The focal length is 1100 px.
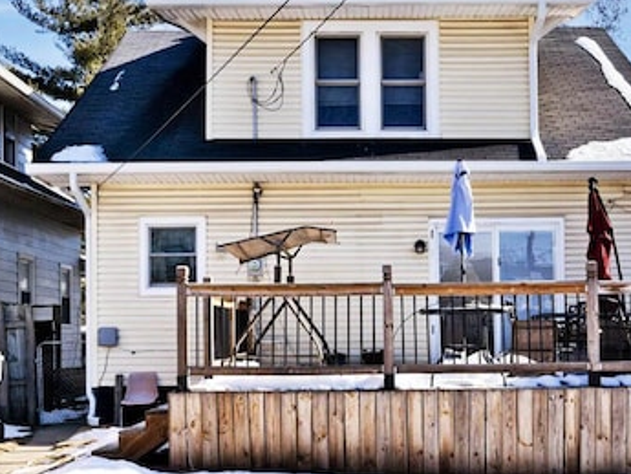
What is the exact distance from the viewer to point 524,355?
11796 mm

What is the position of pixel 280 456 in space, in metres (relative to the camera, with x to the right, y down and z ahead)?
(-0.28, 1.81, 9.19)

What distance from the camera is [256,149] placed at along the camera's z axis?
13.4 meters

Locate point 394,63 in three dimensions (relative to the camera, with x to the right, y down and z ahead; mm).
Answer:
(989, -2186, 13788)

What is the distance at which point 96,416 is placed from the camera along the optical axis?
527 inches

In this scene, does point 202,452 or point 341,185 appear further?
point 341,185

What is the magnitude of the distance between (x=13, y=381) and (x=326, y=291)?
6.39m

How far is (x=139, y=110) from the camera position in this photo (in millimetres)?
14363

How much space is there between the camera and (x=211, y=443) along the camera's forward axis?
926 cm

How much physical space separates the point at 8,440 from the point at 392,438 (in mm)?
5190

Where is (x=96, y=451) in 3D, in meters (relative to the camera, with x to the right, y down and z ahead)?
(-1.98, 1.94, 10.16)

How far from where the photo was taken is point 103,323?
13.4 m

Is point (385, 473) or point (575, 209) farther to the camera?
point (575, 209)

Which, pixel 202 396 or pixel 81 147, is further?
pixel 81 147

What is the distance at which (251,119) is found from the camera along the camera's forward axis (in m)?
13.6

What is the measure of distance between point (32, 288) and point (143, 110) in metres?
7.61

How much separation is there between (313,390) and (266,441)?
58cm

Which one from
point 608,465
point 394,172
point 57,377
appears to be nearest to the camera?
point 608,465

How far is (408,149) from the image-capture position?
1326 centimetres

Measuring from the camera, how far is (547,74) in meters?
15.4

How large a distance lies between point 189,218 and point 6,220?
7.21 metres

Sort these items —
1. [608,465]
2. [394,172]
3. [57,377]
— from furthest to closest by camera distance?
[57,377], [394,172], [608,465]

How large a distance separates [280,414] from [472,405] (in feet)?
5.24
